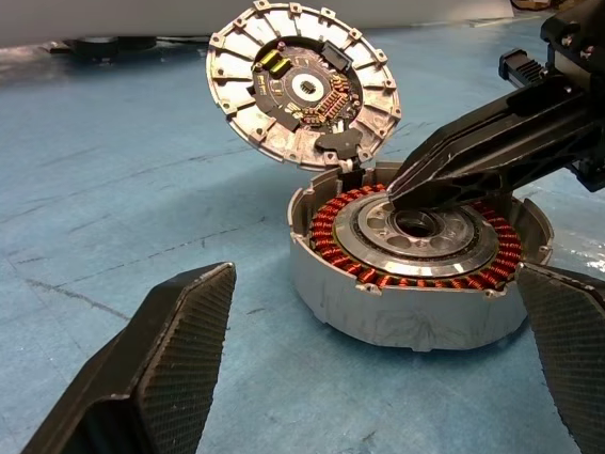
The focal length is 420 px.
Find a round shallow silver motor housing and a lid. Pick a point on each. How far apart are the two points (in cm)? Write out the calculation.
Round shallow silver motor housing: pixel (418, 318), depth ≈ 12.0 cm
Lid: pixel (300, 83), depth ≈ 19.0 cm
Gap in the image plane ≈ 10.3 cm
Depth gap = 19.0 - 12.0 = 7.0 cm
Total distance = √(gap in the image plane² + depth gap²) = √(10.3² + 7.0²) = 12.5 cm
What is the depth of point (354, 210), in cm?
16.1
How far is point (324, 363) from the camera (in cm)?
13.1
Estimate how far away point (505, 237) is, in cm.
14.9
